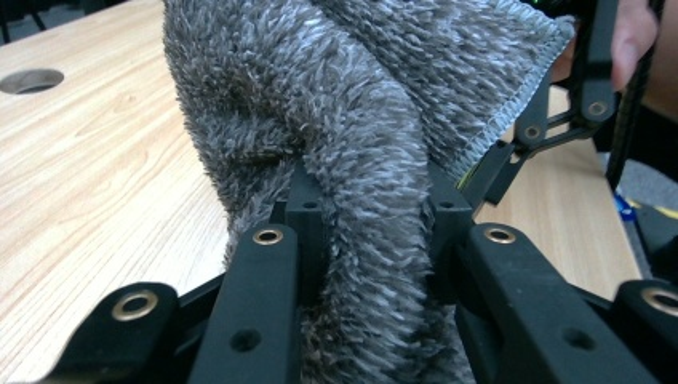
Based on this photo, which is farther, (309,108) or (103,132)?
(103,132)

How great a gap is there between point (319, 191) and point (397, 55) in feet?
0.172

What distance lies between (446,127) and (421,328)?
5.5cm

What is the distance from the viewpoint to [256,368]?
0.155 ft

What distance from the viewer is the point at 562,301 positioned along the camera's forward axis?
0.058 meters

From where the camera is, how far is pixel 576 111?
12.7cm

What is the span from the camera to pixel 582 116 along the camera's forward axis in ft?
0.408

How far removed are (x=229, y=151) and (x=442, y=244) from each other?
0.257ft

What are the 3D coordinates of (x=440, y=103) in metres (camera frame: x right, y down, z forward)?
(0.032, -0.027, 0.107)

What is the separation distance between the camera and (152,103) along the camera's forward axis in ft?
1.021

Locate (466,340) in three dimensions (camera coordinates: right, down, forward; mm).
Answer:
(27, 32, 73)

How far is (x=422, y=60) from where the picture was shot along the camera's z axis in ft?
0.358

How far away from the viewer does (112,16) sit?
1.469 ft

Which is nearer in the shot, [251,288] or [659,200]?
[251,288]

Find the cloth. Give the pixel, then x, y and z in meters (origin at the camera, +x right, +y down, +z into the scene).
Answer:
(352, 144), at (0.004, -0.012, 0.088)

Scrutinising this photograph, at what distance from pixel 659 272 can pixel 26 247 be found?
148.5 centimetres

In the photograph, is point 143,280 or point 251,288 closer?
point 251,288

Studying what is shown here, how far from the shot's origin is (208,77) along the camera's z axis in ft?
0.363
